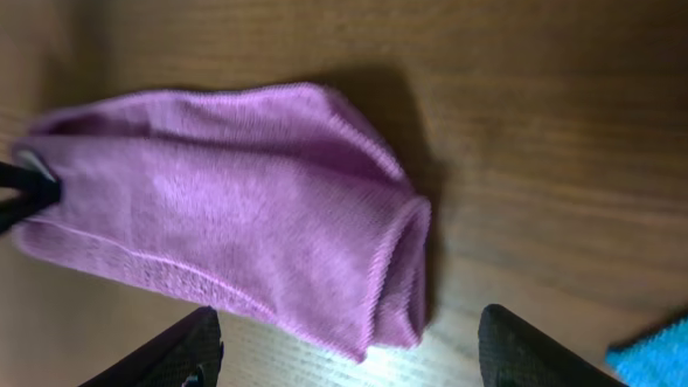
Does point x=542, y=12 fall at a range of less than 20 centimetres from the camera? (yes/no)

yes

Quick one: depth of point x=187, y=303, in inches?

roughly 9.3 inches

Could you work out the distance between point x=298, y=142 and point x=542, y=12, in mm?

roughly 114 millimetres

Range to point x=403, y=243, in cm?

roughly 15.6 centimetres

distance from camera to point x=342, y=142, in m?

roughly 0.175 metres

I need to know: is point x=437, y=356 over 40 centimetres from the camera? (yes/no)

no

